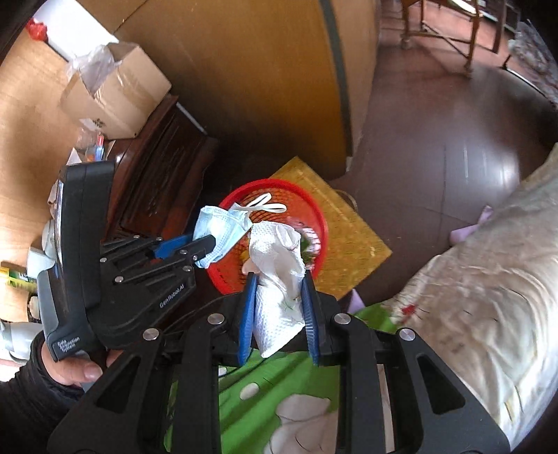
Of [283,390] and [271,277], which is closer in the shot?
[271,277]

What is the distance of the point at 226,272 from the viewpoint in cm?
37.7

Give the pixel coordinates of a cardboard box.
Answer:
(115, 94)

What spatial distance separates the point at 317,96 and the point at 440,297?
1.441 feet

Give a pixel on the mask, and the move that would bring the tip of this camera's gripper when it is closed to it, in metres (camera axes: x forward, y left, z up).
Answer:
(219, 229), offset (0.073, 0.060, 0.031)

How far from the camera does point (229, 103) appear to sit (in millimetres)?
518

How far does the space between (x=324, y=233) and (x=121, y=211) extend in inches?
18.05

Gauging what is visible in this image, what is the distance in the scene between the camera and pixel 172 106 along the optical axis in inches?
17.47

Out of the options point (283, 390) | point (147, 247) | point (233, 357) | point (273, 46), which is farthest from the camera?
point (273, 46)

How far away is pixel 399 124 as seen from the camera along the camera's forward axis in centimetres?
67.6

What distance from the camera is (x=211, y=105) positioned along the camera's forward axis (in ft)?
1.80

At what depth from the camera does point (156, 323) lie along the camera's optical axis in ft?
0.34

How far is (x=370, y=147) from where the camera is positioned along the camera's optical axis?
2.269ft

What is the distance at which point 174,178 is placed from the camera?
0.54 m

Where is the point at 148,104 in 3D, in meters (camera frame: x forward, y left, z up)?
(0.412, 0.339, 0.306)

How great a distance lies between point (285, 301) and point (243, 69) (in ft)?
1.55

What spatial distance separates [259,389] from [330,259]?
314 millimetres

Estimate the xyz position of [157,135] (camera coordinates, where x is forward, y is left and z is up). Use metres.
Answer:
(0.446, 0.309, 0.223)

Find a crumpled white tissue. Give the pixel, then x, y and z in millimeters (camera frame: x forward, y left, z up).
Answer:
(279, 265), at (123, 0, -24)

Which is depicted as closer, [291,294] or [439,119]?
[291,294]
